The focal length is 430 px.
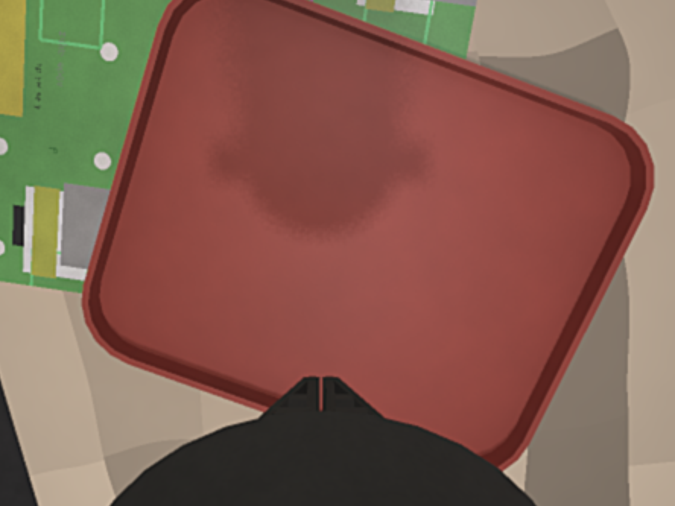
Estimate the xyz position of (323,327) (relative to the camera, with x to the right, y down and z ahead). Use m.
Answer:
(-0.009, 0.039, 0.235)

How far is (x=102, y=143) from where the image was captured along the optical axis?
0.212 meters

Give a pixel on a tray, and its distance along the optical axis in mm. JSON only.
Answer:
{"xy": [356, 219], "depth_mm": 221}

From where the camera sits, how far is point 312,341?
237 mm

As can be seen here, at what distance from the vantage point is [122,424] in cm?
25.1

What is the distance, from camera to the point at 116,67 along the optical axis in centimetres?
20.3

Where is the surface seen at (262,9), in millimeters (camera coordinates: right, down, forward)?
(-37, -116, 196)

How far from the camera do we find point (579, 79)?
210 mm

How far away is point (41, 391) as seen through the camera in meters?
0.246

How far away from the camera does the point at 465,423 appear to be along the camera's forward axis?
0.820ft

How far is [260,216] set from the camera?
8.66 inches
